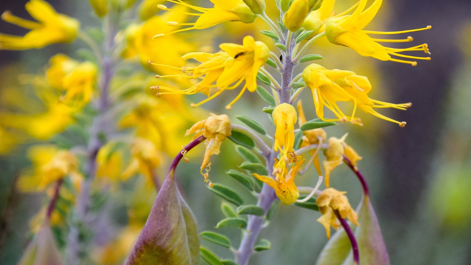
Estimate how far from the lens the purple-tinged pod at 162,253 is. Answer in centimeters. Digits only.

12.9

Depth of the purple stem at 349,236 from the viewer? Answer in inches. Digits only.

5.6

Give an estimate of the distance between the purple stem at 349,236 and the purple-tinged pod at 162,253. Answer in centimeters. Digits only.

4.9

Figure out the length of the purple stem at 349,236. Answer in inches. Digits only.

0.6

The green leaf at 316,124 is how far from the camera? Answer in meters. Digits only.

0.139

